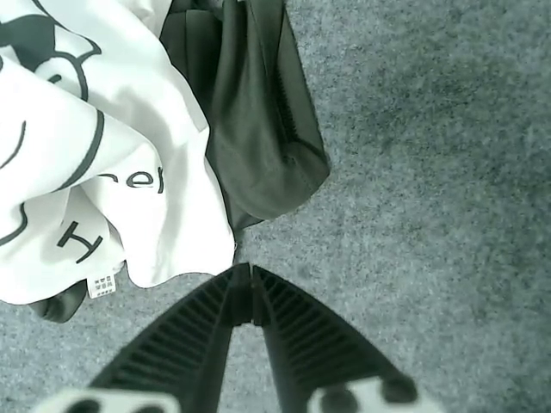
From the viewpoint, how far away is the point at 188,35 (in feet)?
0.531

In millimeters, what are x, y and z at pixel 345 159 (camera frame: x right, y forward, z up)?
(36, 180, 20)

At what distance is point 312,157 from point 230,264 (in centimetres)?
6.5

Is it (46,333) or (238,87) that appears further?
(46,333)

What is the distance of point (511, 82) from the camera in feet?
0.564

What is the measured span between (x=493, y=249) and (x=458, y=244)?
0.056 feet

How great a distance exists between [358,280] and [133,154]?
0.121 m

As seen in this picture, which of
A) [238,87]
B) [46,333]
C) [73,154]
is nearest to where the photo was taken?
[73,154]

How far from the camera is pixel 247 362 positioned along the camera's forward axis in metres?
0.208

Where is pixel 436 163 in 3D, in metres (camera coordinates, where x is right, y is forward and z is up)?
(0.076, 0.178, 0.018)

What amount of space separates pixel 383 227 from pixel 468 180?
0.143 ft

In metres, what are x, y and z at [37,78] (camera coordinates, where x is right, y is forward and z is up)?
(-0.068, 0.116, 0.037)

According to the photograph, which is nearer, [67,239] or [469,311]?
[67,239]

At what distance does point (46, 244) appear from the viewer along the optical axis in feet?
0.452

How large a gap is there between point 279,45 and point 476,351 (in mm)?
177

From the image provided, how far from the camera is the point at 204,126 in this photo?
16.0 centimetres

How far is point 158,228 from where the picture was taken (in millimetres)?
163

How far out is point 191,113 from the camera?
15.4 centimetres

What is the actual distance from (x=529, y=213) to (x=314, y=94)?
0.114m

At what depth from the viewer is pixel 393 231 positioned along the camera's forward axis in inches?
7.35

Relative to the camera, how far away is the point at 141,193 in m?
0.150

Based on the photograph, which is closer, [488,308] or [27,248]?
[27,248]

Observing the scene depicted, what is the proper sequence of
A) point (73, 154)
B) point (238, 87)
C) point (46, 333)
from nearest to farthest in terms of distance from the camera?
point (73, 154) < point (238, 87) < point (46, 333)
